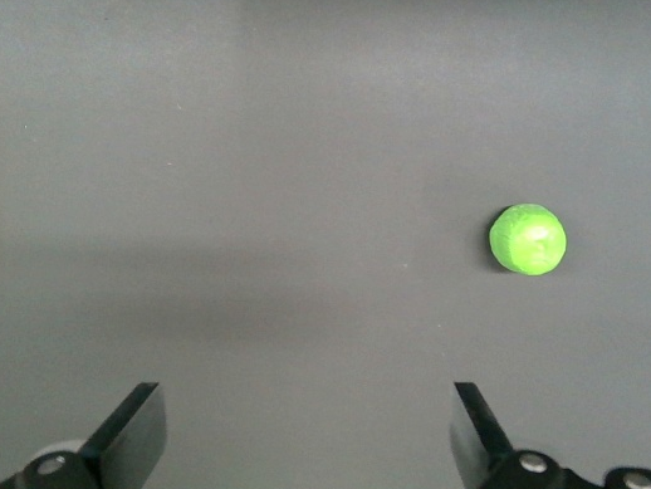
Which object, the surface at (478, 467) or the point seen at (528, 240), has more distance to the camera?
The point seen at (528, 240) is further away.
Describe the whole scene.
A bright lime-green, rounded object sits on a plain grey surface, toward the right side of the view. Two black gripper fingers reach in from the bottom corners, and the rest of the surface is empty apart from soft shadows and a few tiny specks.
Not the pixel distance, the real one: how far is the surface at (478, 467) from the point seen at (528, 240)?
Estimated: 0.405 metres.
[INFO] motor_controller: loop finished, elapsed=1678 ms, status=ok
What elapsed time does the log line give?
The log line gives an elapsed time of 1678 ms.
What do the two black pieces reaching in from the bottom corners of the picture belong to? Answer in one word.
Gripper
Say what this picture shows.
The picture shows a bright green, rounded object on a grey surface, with the two open fingers of a gripper at the bottom edge.
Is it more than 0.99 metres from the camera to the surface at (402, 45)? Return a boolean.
false
